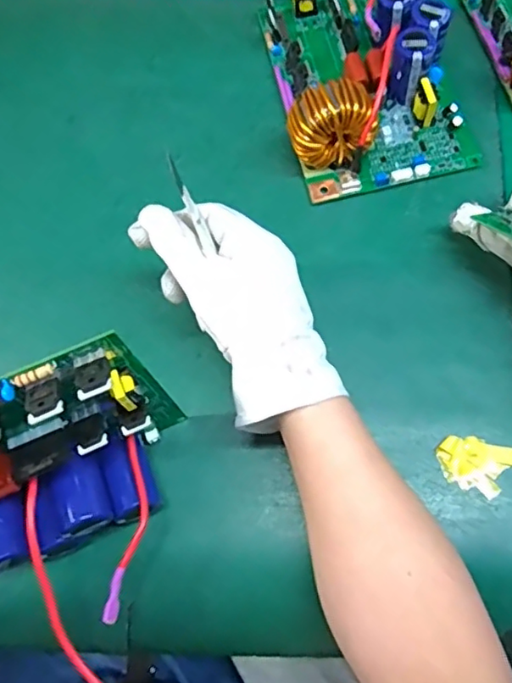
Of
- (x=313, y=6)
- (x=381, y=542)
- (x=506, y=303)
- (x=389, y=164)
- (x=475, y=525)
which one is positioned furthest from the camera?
(x=313, y=6)

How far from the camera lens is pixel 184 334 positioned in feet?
1.394

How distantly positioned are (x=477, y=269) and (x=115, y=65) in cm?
35.0

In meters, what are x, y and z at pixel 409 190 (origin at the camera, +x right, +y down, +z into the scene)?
(0.121, -0.118, 0.438)

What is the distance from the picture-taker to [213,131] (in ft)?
1.581

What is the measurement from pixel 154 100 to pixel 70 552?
14.10 inches

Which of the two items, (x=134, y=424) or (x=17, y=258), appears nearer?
(x=134, y=424)

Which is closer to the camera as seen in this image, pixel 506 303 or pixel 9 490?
pixel 9 490

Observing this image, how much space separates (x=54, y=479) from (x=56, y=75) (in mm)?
342

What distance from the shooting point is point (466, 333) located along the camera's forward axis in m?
0.398

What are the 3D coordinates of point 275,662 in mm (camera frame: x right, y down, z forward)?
(18, 274, 493)

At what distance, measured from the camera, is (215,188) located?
46.5 centimetres

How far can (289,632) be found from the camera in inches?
14.42

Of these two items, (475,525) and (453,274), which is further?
(453,274)

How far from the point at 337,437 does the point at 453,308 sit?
0.510ft

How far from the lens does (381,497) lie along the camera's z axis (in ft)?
1.014

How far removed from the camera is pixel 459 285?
0.409 m

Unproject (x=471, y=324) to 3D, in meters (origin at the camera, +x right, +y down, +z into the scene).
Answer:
(0.156, -0.012, 0.400)

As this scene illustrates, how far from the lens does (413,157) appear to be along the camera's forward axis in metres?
0.443

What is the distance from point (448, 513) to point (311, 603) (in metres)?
0.104

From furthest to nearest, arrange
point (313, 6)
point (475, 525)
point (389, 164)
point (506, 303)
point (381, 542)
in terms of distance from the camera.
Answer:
point (313, 6), point (389, 164), point (506, 303), point (475, 525), point (381, 542)

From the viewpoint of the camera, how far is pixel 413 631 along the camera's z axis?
0.987 ft

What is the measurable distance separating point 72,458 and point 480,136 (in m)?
0.380
